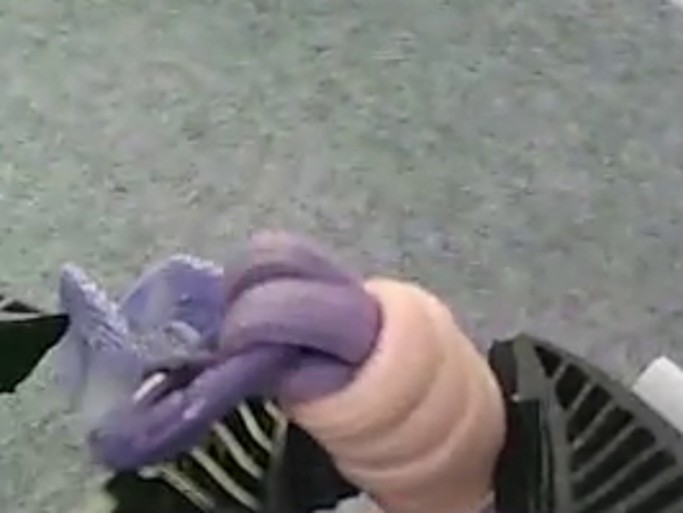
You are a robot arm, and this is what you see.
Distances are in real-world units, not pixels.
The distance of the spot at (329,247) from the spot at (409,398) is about 32 cm.
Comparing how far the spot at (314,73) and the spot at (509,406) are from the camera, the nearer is the spot at (509,406).
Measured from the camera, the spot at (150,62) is 49 cm away.
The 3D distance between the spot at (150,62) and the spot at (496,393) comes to 39 cm.
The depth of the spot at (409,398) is 11 cm.
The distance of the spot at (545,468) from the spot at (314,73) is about 38 cm.
